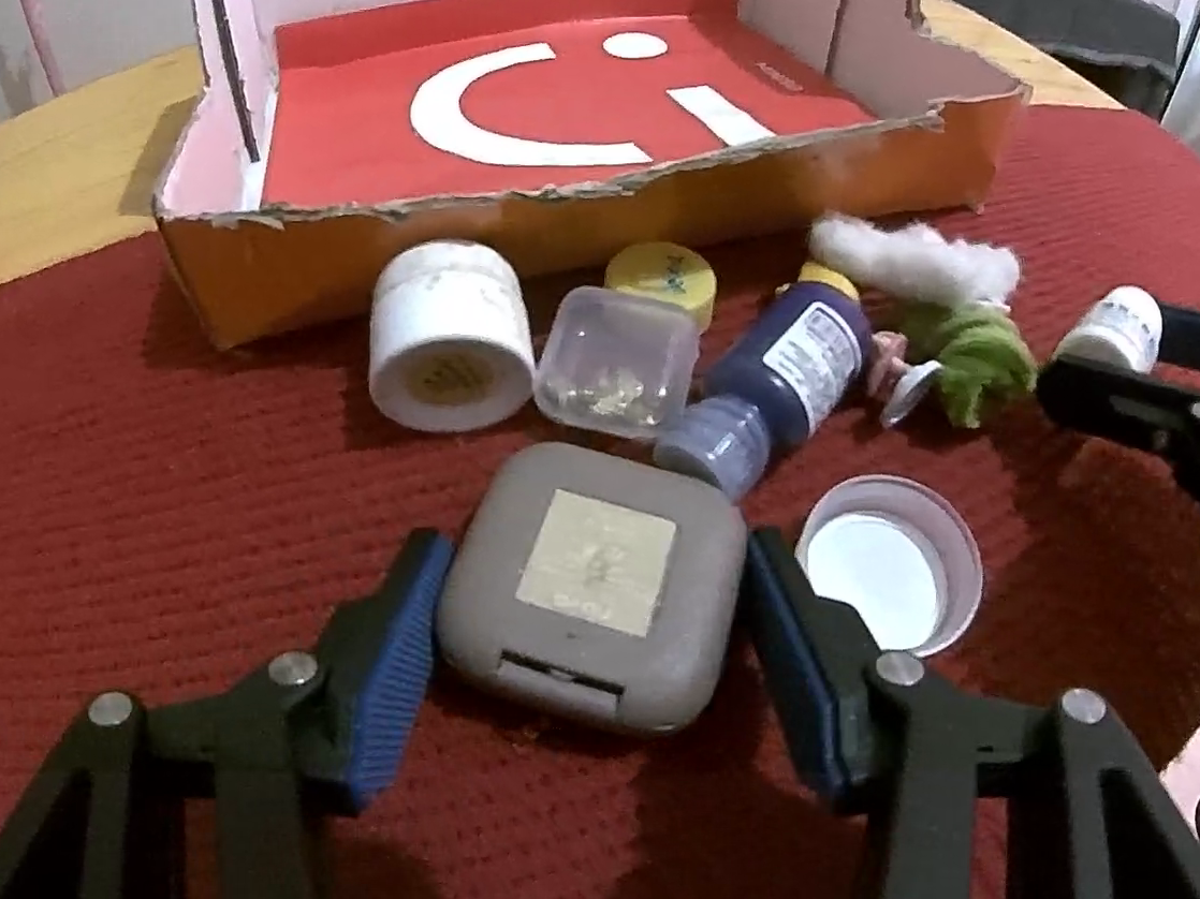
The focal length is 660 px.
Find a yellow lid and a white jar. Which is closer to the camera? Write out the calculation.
Yellow lid: at (668, 273), depth: about 16.8 cm
White jar: at (447, 344), depth: about 12.4 cm
Depths: 12.4 < 16.8
Answer: white jar
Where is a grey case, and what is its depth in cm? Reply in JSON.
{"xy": [638, 664], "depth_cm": 9.2}
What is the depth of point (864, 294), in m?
0.159
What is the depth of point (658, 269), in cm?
17.0
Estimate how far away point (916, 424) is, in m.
0.151
